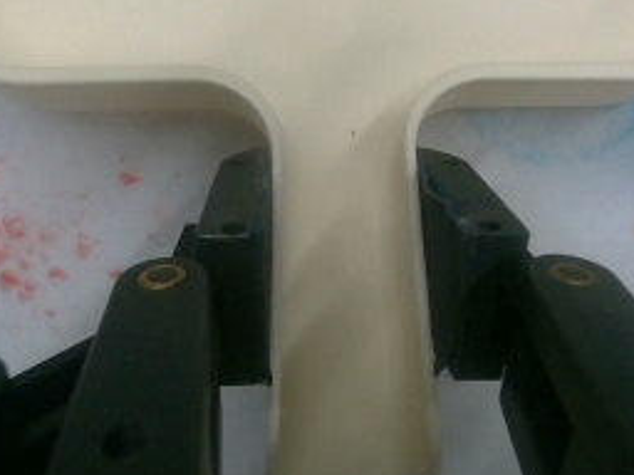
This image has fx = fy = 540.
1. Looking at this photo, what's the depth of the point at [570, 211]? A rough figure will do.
Estimated at 5 in.
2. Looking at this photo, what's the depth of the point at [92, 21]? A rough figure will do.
Estimated at 4 in.
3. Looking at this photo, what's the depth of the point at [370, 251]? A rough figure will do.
Estimated at 4 in.
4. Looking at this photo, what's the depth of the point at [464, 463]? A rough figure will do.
Estimated at 4 in.
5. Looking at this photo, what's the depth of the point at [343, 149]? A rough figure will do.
Estimated at 4 in.
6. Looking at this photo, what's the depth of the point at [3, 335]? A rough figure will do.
Estimated at 5 in.
